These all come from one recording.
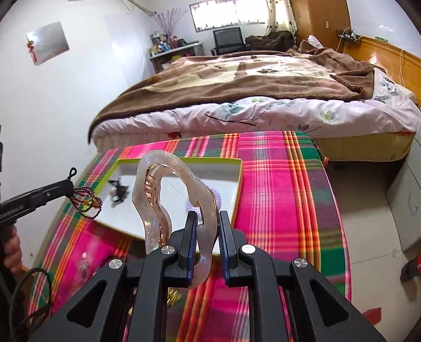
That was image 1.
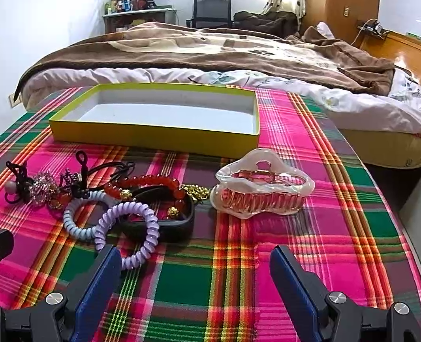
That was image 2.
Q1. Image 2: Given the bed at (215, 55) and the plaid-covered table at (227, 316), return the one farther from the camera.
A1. bed

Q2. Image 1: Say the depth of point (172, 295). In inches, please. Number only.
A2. 7

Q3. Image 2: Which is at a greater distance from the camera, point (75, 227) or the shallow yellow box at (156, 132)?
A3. shallow yellow box at (156, 132)

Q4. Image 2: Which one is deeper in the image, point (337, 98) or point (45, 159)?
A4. point (337, 98)

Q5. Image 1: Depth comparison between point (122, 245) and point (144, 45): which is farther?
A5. point (144, 45)

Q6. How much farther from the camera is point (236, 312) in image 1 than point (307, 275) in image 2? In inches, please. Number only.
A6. 2

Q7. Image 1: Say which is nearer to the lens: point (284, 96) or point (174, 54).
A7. point (284, 96)

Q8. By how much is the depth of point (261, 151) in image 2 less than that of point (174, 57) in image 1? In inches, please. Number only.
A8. 75

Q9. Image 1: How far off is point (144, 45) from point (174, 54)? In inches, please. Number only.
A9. 20

